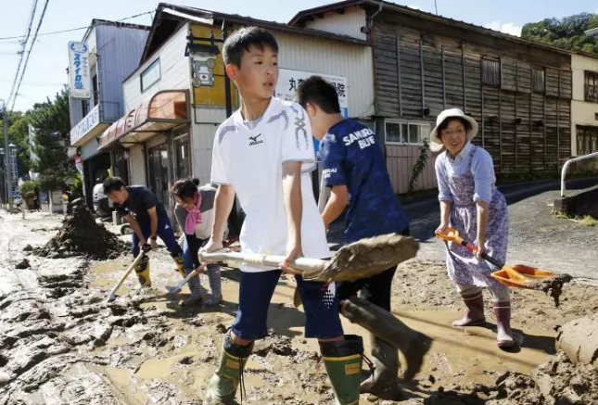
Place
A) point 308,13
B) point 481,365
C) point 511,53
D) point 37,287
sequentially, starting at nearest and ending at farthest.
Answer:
1. point 481,365
2. point 37,287
3. point 308,13
4. point 511,53

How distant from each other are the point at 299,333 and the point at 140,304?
2.32 meters

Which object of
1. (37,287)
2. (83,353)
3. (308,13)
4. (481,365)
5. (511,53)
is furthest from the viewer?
(511,53)

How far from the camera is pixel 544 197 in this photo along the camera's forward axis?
461 inches

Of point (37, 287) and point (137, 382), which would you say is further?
point (37, 287)

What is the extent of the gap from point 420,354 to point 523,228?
288 inches

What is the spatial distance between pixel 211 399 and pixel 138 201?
12.9 feet

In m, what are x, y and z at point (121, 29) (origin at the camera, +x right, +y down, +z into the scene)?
(-8.24, -8.07, 21.12)

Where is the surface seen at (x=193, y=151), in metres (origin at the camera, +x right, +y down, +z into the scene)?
(-2.81, -1.36, 12.09)

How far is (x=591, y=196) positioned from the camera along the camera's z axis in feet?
29.5

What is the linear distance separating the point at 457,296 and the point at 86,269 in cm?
643

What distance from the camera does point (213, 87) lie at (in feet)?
39.8

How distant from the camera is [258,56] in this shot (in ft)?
7.11

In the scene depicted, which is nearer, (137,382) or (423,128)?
(137,382)

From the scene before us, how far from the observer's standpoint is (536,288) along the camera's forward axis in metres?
2.96

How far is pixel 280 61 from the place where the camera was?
42.3ft

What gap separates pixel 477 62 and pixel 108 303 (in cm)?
1665

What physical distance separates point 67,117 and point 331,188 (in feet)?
104

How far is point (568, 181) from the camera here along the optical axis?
51.8 ft

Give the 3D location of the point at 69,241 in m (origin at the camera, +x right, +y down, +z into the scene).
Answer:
(-4.94, 0.84, 9.74)

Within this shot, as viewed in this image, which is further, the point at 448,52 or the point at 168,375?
the point at 448,52

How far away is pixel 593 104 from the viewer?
22719mm

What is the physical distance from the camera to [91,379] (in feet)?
10.1
